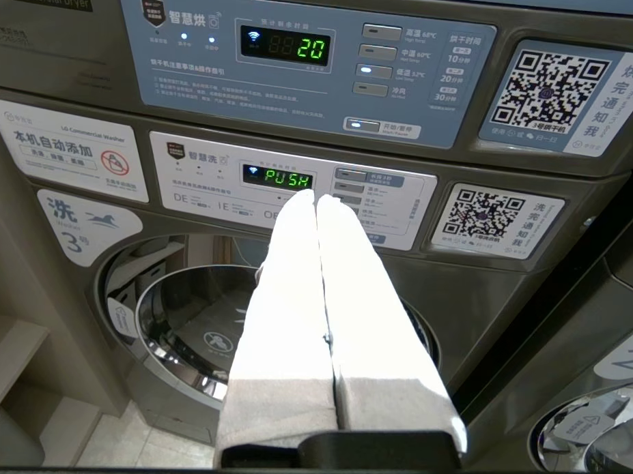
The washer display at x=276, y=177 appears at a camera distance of 44 centimeters.
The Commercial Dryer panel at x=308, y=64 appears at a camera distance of 35 centimeters.
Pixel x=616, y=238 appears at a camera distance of 51 centimeters.
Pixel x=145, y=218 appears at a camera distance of 51 centimeters.
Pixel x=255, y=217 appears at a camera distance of 48 centimeters.
